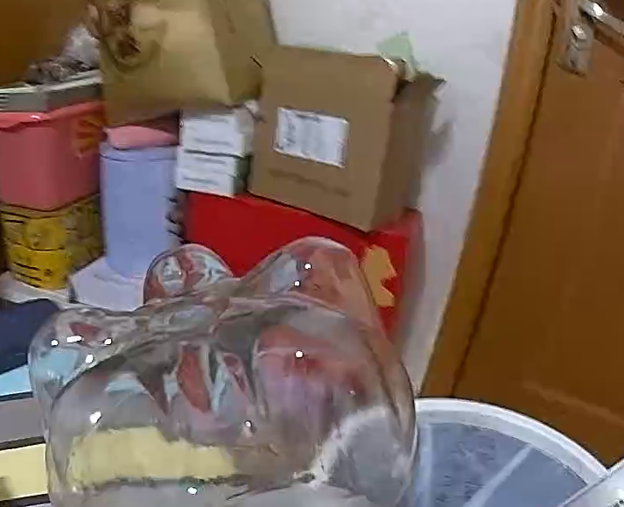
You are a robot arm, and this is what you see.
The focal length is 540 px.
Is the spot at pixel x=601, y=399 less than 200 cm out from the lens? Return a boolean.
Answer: True
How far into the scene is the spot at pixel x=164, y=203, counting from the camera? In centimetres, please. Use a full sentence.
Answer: Seen from the camera, the spot at pixel x=164, y=203 lies at a depth of 96.4 cm.
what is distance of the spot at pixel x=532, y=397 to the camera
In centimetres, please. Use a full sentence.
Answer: Measured from the camera, the spot at pixel x=532, y=397 is 96.5 cm away.
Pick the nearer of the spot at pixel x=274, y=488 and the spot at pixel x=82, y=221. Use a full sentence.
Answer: Of the spot at pixel x=274, y=488 and the spot at pixel x=82, y=221, the one in front from the camera's view is the spot at pixel x=274, y=488.
